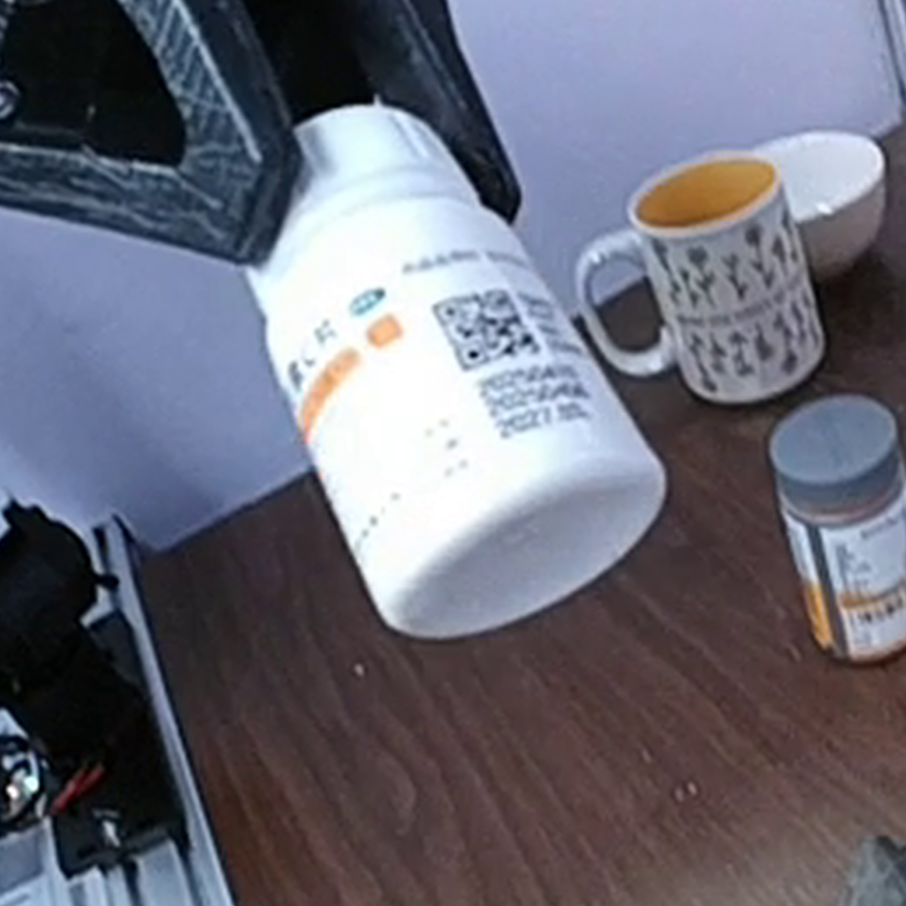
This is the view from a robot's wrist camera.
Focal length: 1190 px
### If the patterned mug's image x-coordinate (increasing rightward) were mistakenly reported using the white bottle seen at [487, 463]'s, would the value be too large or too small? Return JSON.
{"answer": "too small"}

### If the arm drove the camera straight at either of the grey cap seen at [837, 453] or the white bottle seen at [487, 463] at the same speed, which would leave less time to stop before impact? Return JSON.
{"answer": "the white bottle"}

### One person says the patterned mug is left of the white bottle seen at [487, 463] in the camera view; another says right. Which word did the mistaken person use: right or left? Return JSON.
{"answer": "left"}

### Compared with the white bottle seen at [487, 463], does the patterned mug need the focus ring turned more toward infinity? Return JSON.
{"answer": "yes"}

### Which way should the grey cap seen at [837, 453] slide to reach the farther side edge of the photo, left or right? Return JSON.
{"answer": "left"}

